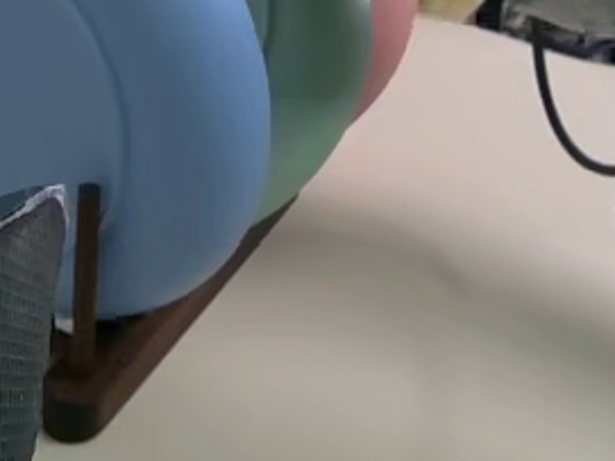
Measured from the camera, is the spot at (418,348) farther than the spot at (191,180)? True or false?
true
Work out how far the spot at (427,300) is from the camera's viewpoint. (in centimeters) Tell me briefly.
Around 41.3 centimetres.
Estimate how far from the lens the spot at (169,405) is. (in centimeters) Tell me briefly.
It's roughly 33.6 centimetres from the lens.
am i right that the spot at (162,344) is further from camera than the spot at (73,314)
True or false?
true
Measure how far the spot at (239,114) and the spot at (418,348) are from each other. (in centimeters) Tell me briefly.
About 16.5 centimetres, straight-line.
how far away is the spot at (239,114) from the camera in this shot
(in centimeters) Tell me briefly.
I'd say 25.5 centimetres.
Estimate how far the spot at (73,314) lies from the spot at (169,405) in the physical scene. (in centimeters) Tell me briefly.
Close to 6.2 centimetres.
